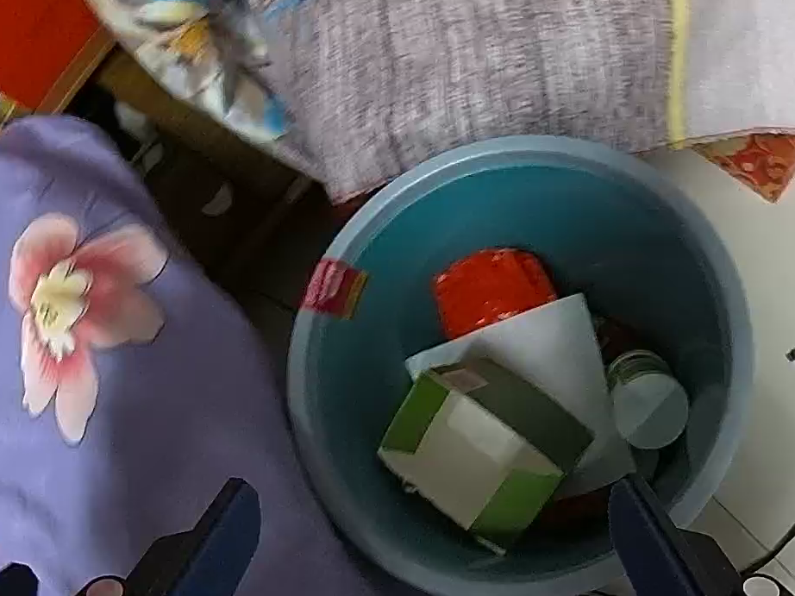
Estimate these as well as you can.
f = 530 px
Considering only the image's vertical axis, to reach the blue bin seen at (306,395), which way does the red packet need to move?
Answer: down
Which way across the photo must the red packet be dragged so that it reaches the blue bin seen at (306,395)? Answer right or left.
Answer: left
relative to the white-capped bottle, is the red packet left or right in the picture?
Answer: left
